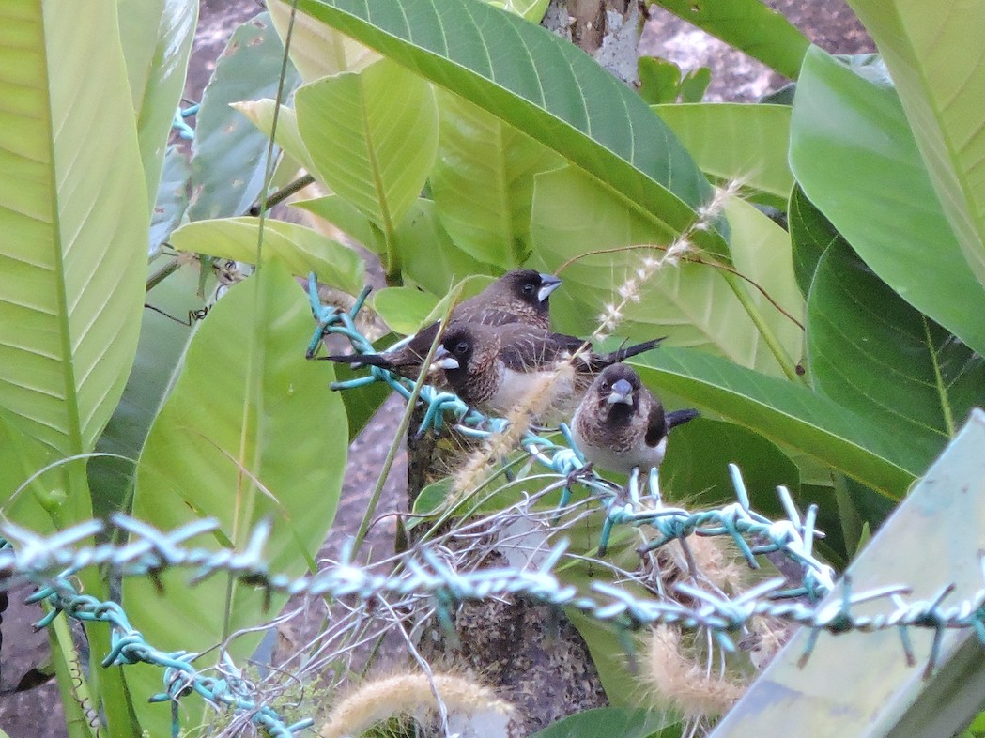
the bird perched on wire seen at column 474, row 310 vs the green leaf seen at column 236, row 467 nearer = The green leaf
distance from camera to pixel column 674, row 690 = 48.0cm
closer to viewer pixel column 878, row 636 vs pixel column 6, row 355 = Pixel column 878, row 636
